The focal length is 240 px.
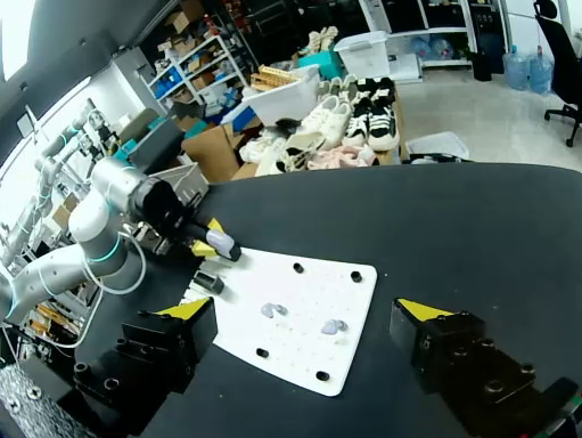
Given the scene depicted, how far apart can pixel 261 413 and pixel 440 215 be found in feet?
1.111

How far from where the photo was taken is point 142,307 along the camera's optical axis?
426 millimetres

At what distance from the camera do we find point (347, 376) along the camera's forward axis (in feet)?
0.680

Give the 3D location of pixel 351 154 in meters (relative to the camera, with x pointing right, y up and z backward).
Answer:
(0.196, 0.210, -0.748)

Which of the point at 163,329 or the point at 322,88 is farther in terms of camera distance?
the point at 322,88

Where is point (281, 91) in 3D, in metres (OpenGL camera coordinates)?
(-0.053, 0.642, -1.097)

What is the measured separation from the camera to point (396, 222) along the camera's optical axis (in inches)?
11.98

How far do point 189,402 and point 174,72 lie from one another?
4683 mm

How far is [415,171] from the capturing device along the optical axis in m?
0.346

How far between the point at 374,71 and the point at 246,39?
2720 millimetres

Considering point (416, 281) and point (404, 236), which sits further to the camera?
point (404, 236)

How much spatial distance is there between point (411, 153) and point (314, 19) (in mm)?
2689

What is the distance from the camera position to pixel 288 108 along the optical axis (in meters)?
1.186

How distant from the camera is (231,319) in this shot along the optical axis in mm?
309

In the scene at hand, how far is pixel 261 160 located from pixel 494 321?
40.35 inches

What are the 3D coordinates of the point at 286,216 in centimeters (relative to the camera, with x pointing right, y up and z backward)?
(-0.8, 0.5, -41.1)

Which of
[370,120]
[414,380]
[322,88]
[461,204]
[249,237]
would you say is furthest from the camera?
[322,88]

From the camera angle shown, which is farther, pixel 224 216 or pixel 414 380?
pixel 224 216

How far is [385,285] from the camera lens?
0.257 metres

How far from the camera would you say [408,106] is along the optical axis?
1.868 meters

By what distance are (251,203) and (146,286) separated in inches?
12.40

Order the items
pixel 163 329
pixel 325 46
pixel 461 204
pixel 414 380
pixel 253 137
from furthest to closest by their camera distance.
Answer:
1. pixel 253 137
2. pixel 325 46
3. pixel 461 204
4. pixel 414 380
5. pixel 163 329

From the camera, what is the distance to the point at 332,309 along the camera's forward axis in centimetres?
26.0
